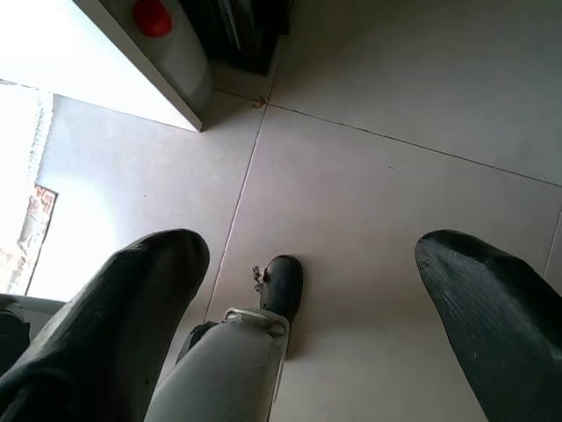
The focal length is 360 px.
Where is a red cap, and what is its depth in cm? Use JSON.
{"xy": [154, 17], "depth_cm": 44.3}
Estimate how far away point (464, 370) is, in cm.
8.2
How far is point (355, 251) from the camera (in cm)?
69.0
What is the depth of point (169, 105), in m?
0.534
